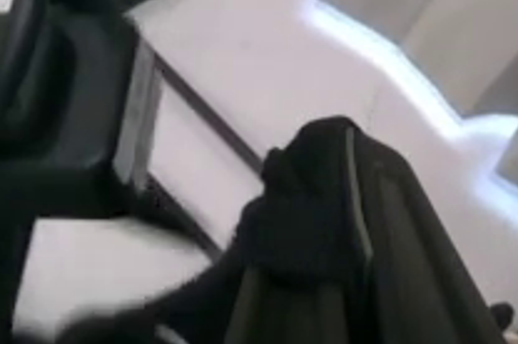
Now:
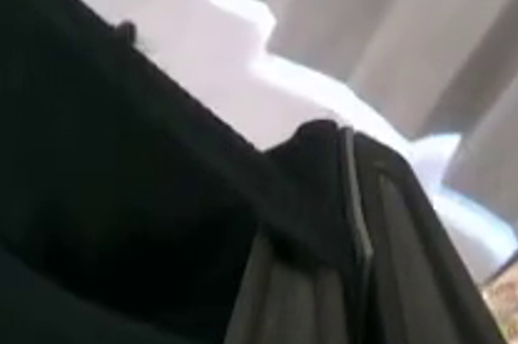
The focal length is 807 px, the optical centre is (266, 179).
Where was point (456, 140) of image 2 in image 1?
[517, 125]
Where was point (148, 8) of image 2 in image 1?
out of view
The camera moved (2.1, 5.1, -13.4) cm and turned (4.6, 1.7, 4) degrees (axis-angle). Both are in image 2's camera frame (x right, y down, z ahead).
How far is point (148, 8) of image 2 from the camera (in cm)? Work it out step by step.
Match in image 1: out of view, so can't triangulate
Depth by eye: about 147.0 cm
